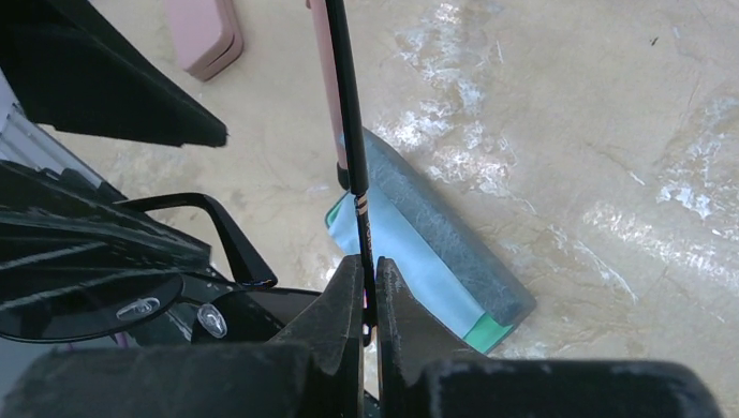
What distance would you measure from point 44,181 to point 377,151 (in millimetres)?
192

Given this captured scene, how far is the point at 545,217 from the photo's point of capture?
318 mm

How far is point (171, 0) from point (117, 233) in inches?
17.86

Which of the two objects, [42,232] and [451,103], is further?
[451,103]

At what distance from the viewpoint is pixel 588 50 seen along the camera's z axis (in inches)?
12.63

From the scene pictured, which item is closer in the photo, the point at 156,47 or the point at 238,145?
the point at 238,145

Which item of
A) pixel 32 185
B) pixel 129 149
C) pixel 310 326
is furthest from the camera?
pixel 129 149

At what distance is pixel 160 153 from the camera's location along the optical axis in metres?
0.52

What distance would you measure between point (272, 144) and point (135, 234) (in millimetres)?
307

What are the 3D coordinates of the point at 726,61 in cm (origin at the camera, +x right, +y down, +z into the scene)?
(22.1, -9.1, 28.2)

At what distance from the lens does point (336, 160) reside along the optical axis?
0.41 metres

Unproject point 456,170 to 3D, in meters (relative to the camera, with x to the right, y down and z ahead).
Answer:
(0.066, -0.029, 0.353)

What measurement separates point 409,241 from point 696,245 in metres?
0.18

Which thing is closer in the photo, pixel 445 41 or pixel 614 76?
pixel 614 76

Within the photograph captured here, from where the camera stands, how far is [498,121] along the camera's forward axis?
13.53 inches

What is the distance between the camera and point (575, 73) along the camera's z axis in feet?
1.06

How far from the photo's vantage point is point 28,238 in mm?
135

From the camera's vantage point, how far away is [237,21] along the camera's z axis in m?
0.49

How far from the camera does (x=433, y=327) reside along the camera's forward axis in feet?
0.29

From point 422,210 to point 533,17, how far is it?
18.4cm

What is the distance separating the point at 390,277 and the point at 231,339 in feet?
0.24

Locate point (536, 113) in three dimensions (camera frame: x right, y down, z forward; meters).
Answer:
(0.120, -0.069, 0.331)

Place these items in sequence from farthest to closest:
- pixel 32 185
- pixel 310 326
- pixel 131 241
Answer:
pixel 131 241 → pixel 32 185 → pixel 310 326
